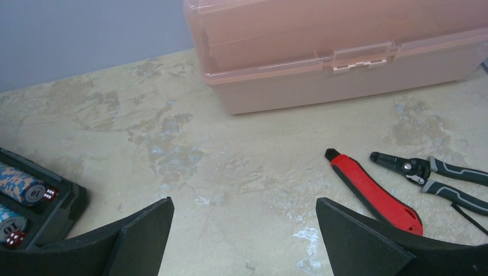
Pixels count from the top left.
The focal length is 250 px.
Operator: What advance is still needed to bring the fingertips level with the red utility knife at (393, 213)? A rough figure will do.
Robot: Along where the gripper points, the separation between its tips and the red utility knife at (393, 213) is 8cm.
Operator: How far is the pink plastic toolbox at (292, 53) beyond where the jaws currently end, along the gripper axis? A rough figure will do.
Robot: The pink plastic toolbox at (292, 53) lies ahead of the gripper tips, along the gripper axis, by 24cm.
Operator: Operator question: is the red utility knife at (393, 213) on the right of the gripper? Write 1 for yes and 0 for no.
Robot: 1
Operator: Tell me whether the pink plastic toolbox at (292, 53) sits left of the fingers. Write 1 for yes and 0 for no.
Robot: 0
